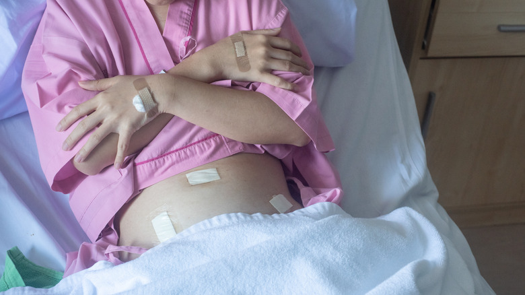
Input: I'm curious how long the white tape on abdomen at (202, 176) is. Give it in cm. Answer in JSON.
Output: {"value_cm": 5.0}
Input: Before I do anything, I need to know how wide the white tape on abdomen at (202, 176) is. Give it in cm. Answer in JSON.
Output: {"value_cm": 2.1}
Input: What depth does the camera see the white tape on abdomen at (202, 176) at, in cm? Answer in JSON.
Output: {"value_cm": 115.1}
